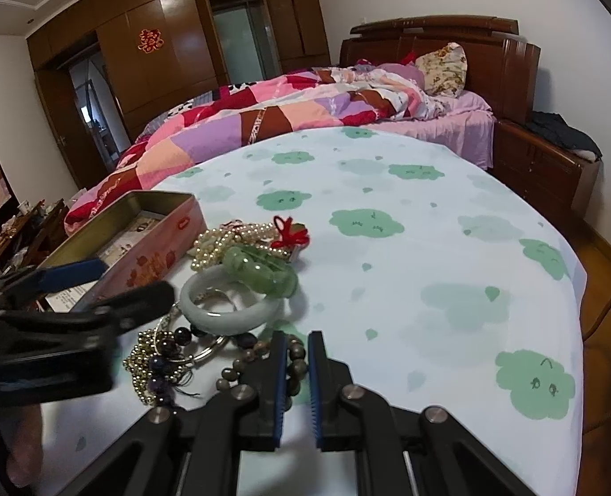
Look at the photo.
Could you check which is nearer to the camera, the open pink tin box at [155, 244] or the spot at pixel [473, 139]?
open pink tin box at [155, 244]

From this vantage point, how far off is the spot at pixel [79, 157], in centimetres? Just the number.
252.0

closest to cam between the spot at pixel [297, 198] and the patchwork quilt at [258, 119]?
spot at pixel [297, 198]

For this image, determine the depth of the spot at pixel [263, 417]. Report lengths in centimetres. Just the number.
6.3

